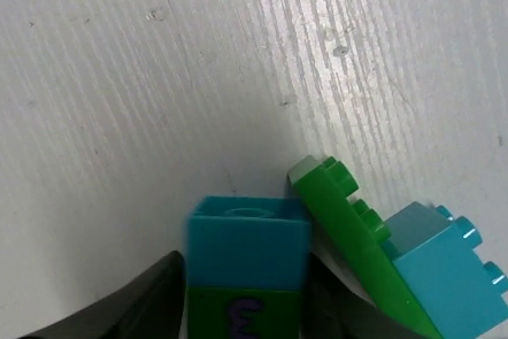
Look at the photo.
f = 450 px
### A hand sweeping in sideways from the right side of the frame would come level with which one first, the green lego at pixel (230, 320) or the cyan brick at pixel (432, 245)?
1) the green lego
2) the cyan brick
2

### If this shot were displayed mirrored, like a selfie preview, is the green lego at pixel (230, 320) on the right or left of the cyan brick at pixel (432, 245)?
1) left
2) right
2

